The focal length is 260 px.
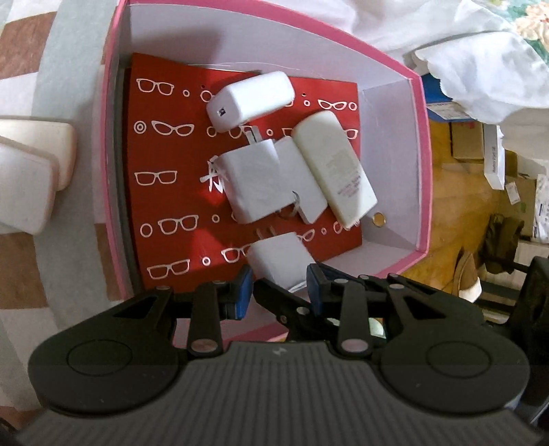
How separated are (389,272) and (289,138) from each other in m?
0.161

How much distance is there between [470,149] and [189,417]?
72.4cm

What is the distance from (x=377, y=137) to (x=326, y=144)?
0.087m

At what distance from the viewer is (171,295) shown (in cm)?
8.8

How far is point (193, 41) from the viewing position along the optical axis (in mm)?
147

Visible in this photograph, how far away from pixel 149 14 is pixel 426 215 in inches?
12.12

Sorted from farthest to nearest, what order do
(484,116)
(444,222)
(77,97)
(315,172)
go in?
(444,222) → (484,116) → (315,172) → (77,97)

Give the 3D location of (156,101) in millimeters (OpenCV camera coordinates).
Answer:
(-90, -83, 164)

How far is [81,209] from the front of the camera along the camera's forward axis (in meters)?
0.165

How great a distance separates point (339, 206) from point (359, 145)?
0.079m

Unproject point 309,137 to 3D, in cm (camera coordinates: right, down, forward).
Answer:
(3.2, -7.3, 24.1)

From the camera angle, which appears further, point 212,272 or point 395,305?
point 212,272

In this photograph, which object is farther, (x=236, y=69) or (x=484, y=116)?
(x=484, y=116)

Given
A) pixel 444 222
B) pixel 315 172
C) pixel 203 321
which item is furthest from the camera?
pixel 444 222

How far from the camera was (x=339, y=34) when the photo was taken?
0.157m

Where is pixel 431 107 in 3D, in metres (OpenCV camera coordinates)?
(0.296, -0.200, 0.395)

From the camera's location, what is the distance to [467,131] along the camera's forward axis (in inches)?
19.59

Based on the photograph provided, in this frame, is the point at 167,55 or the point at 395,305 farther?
the point at 167,55

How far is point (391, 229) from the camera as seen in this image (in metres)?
0.294

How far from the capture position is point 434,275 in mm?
570

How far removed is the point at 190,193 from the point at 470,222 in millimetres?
934

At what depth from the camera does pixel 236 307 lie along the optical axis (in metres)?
0.101

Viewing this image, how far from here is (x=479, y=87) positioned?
262mm
